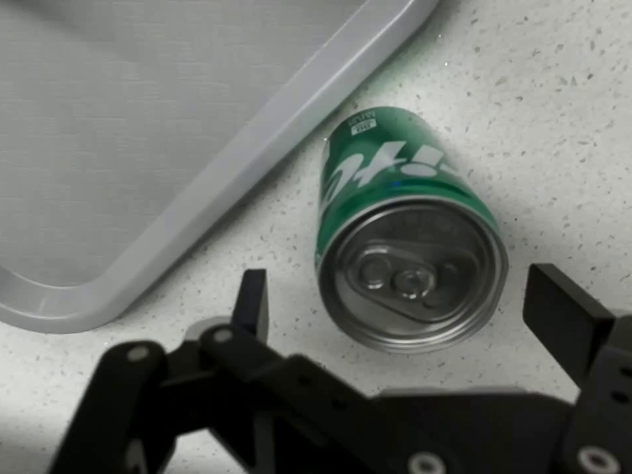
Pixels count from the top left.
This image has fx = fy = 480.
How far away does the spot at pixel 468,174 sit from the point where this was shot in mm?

Its depth is about 235 millimetres.

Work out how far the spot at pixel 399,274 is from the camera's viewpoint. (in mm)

Maybe 142 millimetres.

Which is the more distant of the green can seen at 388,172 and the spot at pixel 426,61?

Looks like the spot at pixel 426,61.

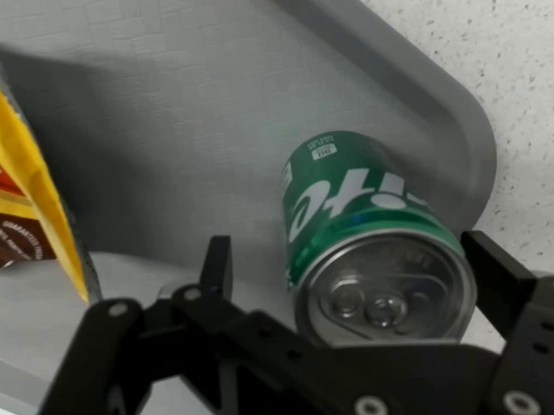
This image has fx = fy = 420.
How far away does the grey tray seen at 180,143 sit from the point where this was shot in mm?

Its depth is about 209 millimetres.

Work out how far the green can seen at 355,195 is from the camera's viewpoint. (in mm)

Maybe 137 millimetres.

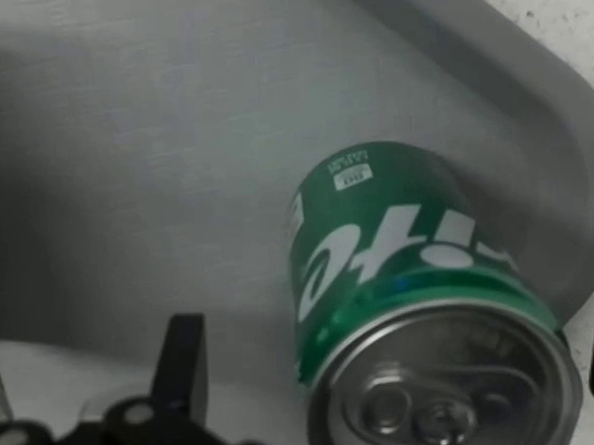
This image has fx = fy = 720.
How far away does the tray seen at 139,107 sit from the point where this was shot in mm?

Its depth is about 220 millimetres.

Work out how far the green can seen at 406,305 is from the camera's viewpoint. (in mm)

Maybe 133 millimetres.

